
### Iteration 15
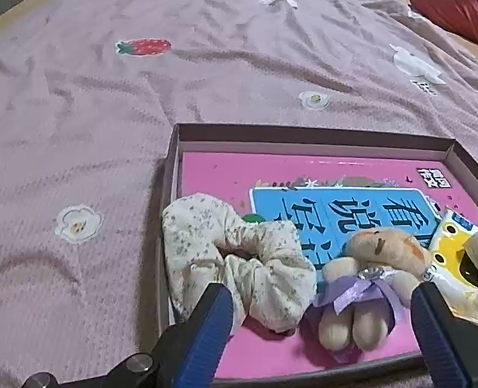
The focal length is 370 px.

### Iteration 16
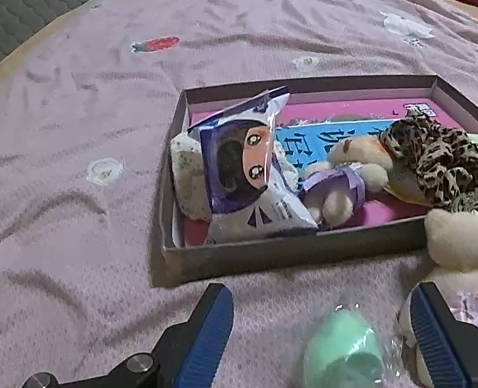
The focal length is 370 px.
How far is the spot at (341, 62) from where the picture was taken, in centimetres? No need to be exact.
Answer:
Close to 45 cm.
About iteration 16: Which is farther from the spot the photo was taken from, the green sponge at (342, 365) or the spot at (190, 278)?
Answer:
It's the spot at (190, 278).
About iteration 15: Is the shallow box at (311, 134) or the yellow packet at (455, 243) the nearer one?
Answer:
the yellow packet
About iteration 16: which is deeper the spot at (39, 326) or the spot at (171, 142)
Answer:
My answer is the spot at (171, 142).
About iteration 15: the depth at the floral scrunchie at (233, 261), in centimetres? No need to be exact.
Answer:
The floral scrunchie at (233, 261) sits about 21 cm away.
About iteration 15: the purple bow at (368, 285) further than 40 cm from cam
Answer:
Nope.
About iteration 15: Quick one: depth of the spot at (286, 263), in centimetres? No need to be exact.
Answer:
22 cm or so.
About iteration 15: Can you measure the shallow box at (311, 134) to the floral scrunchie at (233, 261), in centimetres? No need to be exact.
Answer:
They're about 18 cm apart.
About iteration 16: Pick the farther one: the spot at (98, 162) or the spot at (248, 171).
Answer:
The more distant is the spot at (98, 162).
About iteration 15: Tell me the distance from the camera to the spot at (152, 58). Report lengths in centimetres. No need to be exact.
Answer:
It's 44 cm away.
